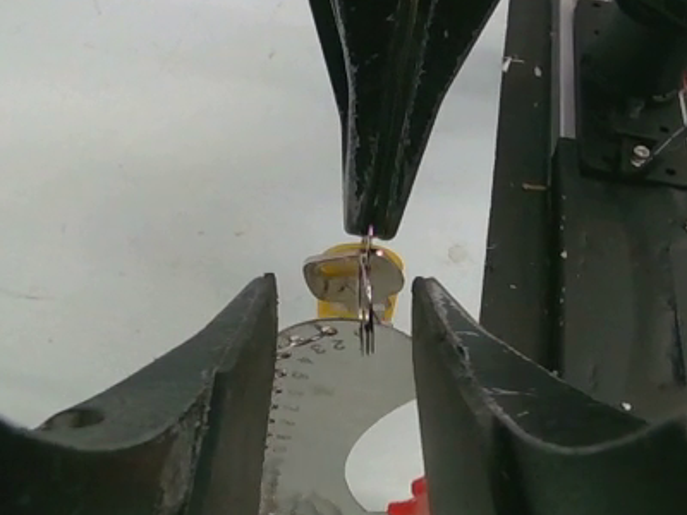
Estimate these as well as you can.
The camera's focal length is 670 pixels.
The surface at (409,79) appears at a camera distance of 13 cm.
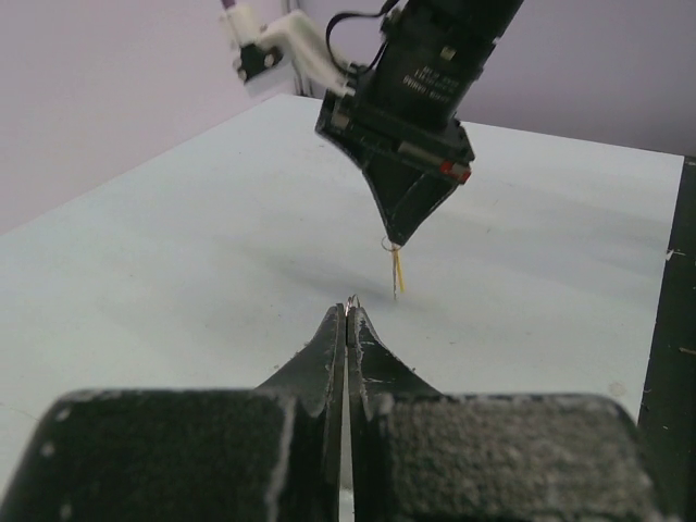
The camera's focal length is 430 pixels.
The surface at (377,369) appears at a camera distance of 9 cm.
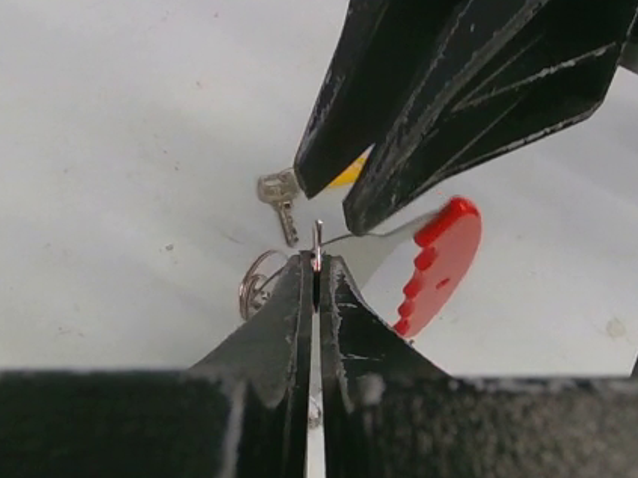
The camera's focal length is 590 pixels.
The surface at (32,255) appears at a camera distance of 33 cm.
